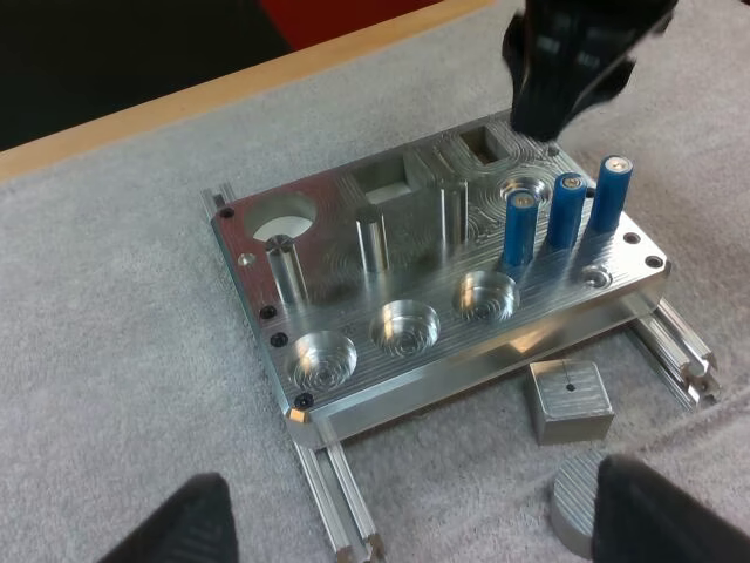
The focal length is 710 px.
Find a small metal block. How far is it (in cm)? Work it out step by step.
Location: (566, 393)
Edge pixels: (565, 360), (574, 441)
Apparent span = sqrt((574 - 565)^2 + (441 - 360)^2) = 81 px
True span: about 4.6 cm
Depth = focal length * true span / apparent span = 710 * 4.6 / 81 = 40.3 cm
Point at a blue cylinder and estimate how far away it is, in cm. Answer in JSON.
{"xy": [615, 169], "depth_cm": 41.3}
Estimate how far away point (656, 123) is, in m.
0.598
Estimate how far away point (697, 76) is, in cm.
63.4
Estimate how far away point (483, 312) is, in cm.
41.7
